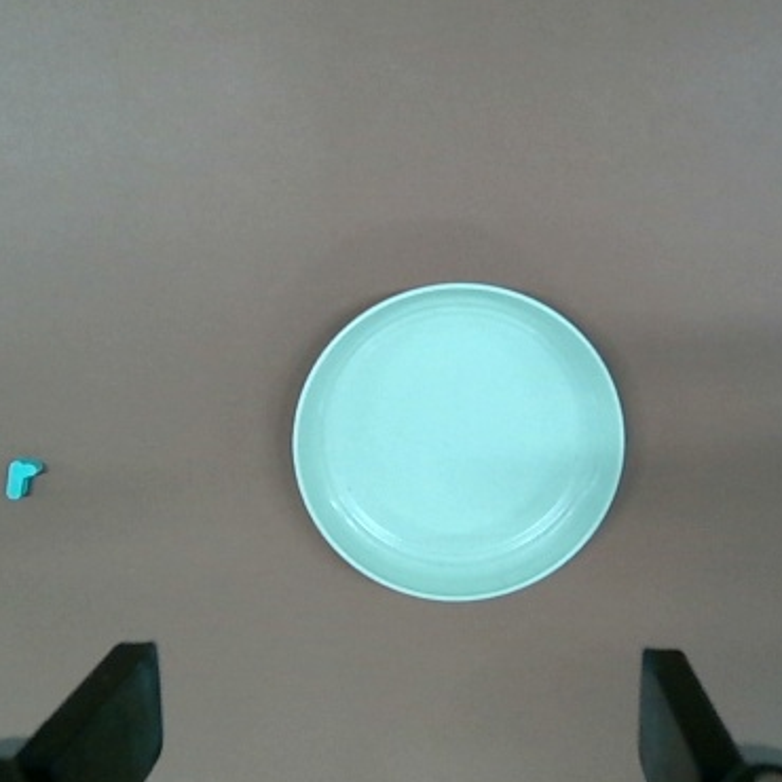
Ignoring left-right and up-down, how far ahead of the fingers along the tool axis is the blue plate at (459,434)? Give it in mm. 342 millimeters
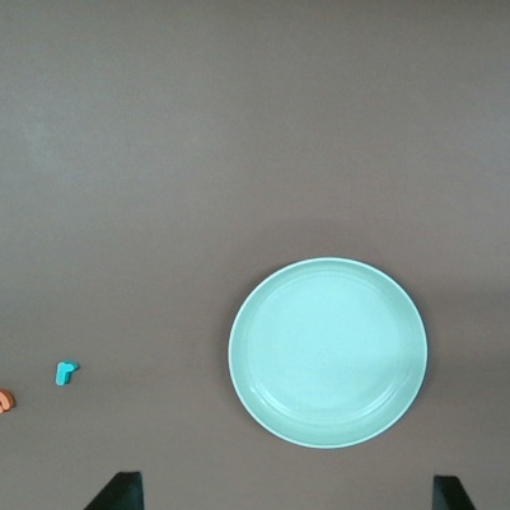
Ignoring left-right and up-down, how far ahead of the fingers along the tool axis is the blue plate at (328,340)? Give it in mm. 342 millimeters
